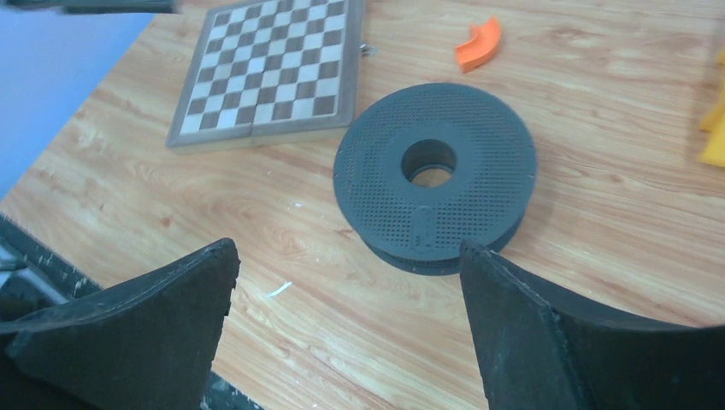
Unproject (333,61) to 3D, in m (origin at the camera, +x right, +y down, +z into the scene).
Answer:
(-0.036, -0.199, 0.514)

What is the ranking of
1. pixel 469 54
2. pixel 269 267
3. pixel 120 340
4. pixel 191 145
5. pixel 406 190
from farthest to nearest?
pixel 191 145 > pixel 469 54 > pixel 269 267 > pixel 406 190 > pixel 120 340

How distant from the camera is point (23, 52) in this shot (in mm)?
603

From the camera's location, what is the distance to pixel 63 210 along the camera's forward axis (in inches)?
22.44

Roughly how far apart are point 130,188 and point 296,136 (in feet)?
0.91

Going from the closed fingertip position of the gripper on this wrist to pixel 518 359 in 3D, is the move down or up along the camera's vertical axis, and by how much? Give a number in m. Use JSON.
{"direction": "down", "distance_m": 0.021}

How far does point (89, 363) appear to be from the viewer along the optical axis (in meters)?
0.07

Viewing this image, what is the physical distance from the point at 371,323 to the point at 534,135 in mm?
279

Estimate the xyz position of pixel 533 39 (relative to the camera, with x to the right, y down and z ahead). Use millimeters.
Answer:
(226, -212, 472)

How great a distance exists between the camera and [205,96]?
21.80 inches

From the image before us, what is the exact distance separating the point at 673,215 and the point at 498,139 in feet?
0.60

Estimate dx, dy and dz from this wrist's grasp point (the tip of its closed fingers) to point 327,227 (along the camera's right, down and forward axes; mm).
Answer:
(-31, 11, 290)

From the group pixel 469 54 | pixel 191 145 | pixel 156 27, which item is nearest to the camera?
pixel 469 54

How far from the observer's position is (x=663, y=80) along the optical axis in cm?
40.5

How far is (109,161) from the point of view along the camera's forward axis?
1.928 ft

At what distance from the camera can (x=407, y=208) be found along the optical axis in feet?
1.15

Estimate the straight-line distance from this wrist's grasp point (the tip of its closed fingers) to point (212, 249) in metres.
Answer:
0.05

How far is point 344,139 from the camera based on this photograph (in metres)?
0.40

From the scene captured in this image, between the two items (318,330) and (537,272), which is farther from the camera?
(318,330)

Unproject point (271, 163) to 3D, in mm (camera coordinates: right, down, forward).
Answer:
(-119, -54, 500)

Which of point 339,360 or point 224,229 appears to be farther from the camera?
point 224,229

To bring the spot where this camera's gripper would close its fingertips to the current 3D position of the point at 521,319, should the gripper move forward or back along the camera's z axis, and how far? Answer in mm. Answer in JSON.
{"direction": "back", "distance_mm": 61}

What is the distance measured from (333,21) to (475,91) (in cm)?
27.9

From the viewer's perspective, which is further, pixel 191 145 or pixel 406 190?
pixel 191 145

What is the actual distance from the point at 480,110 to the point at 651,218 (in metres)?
0.20

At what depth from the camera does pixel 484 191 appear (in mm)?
338
